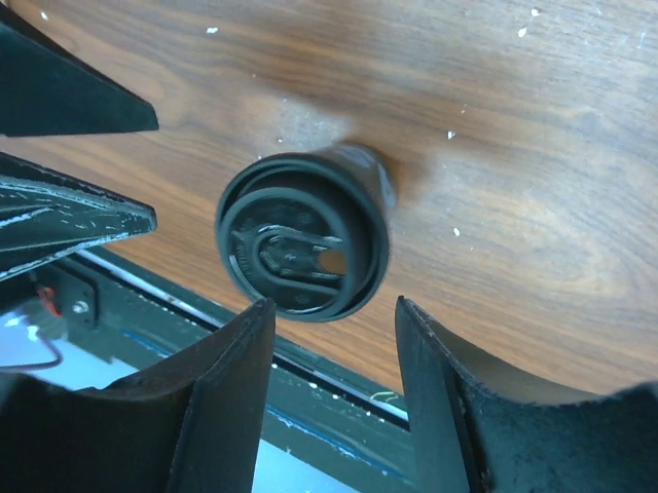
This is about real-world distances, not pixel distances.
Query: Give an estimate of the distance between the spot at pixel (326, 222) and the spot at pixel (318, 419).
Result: 29.2 centimetres
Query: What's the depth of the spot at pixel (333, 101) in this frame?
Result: 26.3 centimetres
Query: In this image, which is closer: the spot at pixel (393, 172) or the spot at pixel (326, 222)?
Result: The spot at pixel (326, 222)
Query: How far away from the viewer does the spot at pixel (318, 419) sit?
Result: 40.4 centimetres
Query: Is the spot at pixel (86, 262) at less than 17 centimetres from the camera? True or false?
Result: False
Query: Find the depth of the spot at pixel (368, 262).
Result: 18.6 centimetres
